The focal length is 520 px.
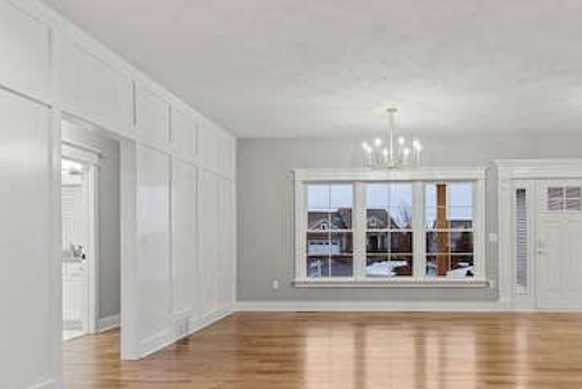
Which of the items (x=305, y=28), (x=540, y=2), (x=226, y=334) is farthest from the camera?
(x=226, y=334)

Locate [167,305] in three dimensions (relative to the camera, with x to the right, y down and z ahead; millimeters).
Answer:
(-1246, 1160, 5522)

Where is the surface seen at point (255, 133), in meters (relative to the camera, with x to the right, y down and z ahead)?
(-0.47, -0.84, 7.66)

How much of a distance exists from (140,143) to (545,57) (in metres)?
3.62

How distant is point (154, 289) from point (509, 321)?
431 cm

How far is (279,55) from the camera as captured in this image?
448 centimetres

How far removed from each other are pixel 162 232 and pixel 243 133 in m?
2.67

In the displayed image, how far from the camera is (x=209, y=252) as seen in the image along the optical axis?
6816mm

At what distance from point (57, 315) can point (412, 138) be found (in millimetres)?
5380

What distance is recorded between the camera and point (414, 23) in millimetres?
3725

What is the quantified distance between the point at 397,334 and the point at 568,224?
3480mm

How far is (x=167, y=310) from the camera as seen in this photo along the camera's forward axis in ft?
18.1

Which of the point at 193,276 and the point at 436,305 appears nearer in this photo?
the point at 193,276

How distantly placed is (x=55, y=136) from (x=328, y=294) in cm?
488

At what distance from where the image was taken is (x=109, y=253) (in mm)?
6789

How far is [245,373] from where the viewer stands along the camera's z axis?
4.13m

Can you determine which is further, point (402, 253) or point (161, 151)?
point (402, 253)

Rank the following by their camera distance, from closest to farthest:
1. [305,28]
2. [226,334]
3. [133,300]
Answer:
1. [305,28]
2. [133,300]
3. [226,334]

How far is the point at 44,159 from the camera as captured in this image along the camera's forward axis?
3621mm

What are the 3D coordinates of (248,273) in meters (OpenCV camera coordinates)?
(-0.61, 1.20, 7.93)

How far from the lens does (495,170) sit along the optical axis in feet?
24.4

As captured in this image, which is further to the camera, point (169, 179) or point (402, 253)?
point (402, 253)

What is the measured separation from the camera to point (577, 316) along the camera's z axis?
21.6ft
